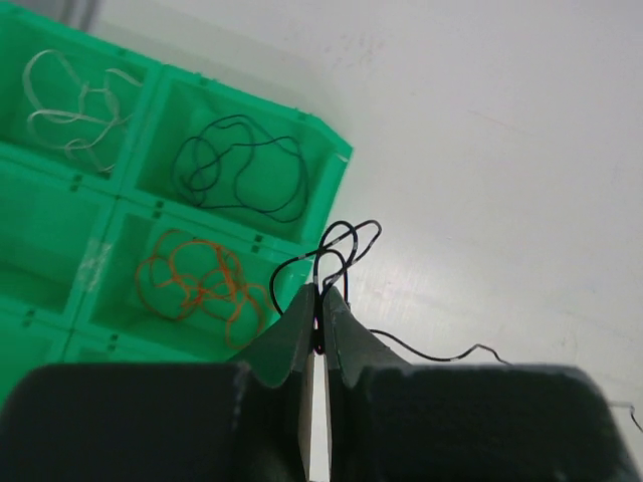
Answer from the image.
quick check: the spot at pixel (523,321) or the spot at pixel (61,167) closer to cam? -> spot at pixel (61,167)
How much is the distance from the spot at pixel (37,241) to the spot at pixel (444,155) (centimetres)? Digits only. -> 43.6
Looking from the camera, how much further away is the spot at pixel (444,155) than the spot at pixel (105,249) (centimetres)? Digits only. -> 10.2
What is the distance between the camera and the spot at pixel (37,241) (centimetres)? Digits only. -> 39.8
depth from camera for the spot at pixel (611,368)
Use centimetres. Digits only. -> 45.5
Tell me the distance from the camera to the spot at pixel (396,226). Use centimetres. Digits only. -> 42.8
